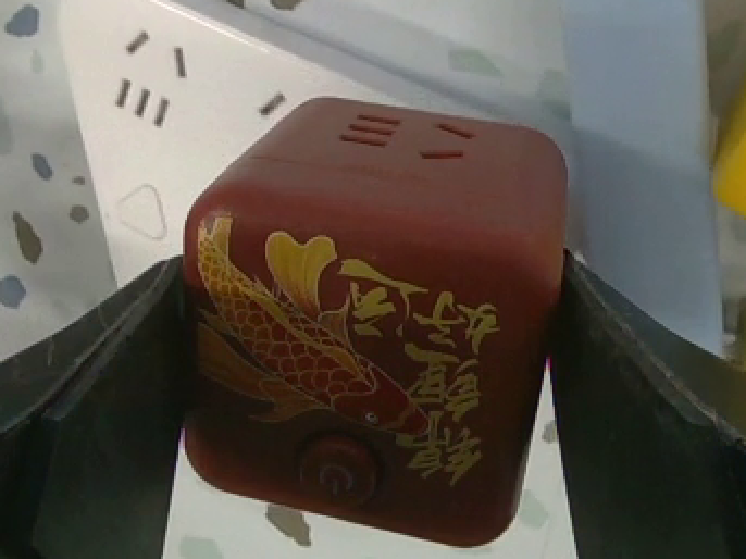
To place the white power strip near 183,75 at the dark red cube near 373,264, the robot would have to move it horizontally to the right in the image.
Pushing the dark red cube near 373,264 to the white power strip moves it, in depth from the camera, farther
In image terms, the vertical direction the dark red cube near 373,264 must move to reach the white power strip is up.
